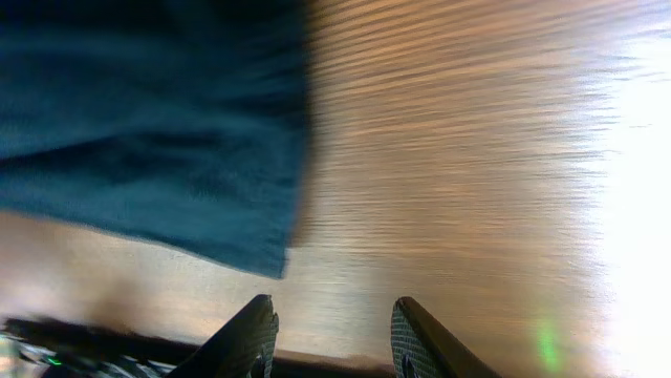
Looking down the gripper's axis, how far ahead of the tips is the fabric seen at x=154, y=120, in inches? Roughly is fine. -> 2in forward.
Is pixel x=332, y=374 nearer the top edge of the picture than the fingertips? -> No.
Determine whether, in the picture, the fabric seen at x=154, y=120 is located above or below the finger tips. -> The fabric seen at x=154, y=120 appears above the finger tips in the picture.
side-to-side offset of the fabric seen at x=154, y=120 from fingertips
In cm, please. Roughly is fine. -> Approximately 7cm left.
